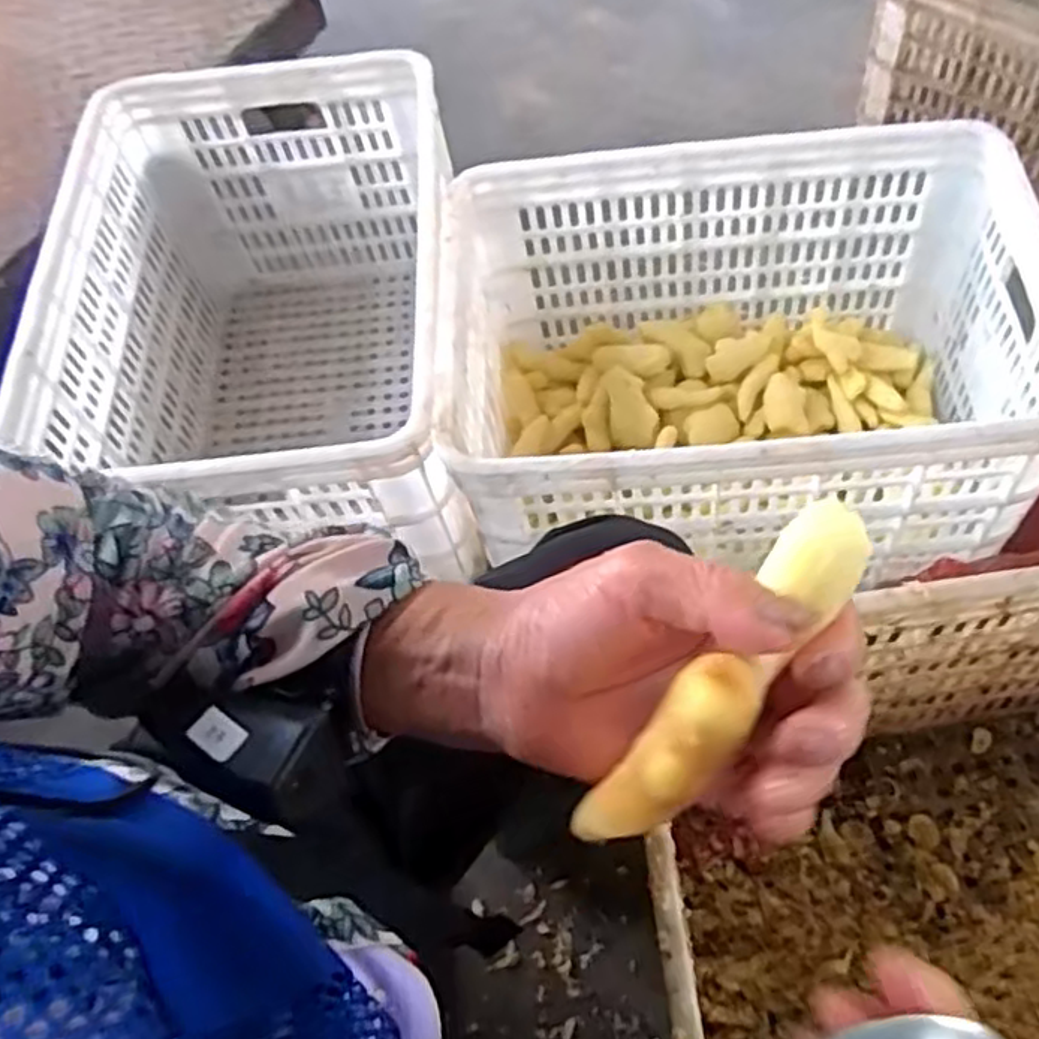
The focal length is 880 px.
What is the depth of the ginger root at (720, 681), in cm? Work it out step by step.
Opposite edges: (856, 512), (611, 841)
True size: about 12.2 cm
Apparent size = sqrt((856 - 611)^2 + (841 - 512)^2) = 410 px
Depth = focal length * true size / apparent size = 880 * 12.2 / 410 = 26.2 cm
